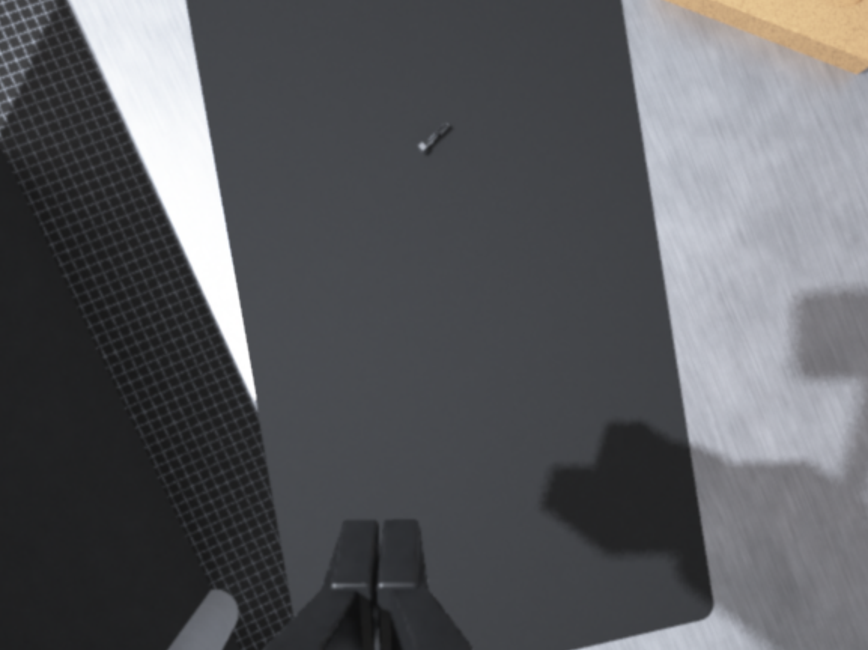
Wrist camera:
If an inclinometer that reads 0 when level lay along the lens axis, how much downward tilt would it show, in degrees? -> 82
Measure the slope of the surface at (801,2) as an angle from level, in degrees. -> 0
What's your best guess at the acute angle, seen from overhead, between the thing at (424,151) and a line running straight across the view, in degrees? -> 44
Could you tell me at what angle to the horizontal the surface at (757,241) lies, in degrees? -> 0
